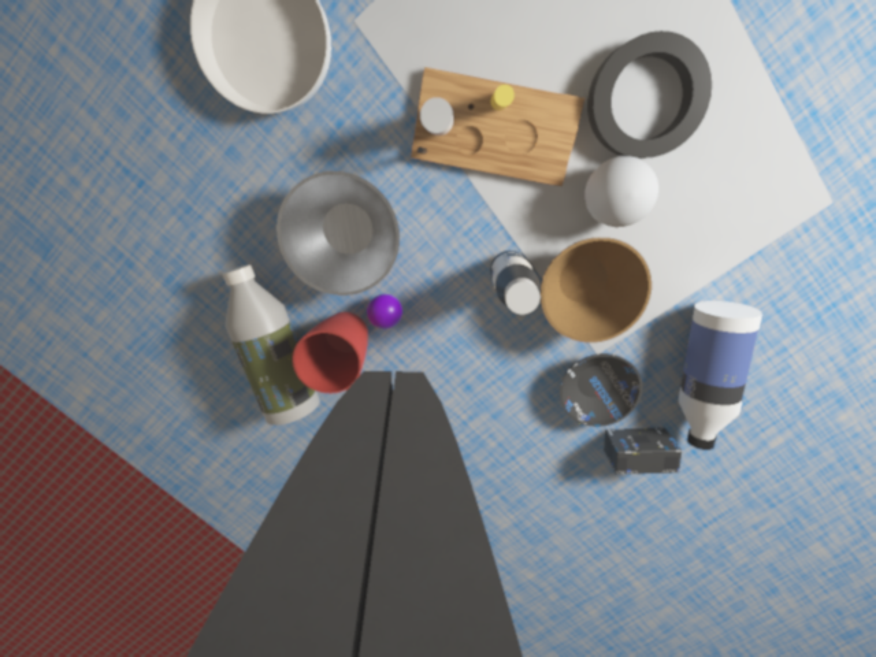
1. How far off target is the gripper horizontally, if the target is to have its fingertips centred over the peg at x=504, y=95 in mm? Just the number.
122
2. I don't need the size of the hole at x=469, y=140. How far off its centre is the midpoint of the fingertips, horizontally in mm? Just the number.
77
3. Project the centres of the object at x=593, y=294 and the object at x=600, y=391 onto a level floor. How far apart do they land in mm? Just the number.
131
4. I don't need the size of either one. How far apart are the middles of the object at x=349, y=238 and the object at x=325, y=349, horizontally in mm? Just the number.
123
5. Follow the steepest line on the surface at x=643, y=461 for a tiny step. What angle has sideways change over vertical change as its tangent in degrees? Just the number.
90
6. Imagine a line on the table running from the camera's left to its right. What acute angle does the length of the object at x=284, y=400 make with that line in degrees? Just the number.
76
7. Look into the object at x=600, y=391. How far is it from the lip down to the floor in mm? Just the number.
24
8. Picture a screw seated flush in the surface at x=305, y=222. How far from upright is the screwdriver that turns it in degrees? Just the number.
54
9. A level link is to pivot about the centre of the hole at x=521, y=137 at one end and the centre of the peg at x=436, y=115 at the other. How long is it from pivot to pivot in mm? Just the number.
84
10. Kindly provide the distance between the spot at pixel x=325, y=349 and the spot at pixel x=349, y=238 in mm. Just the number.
133
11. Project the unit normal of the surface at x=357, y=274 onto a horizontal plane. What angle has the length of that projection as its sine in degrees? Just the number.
55
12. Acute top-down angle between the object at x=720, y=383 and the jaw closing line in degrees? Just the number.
89
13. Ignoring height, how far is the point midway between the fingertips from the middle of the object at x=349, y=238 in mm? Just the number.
104
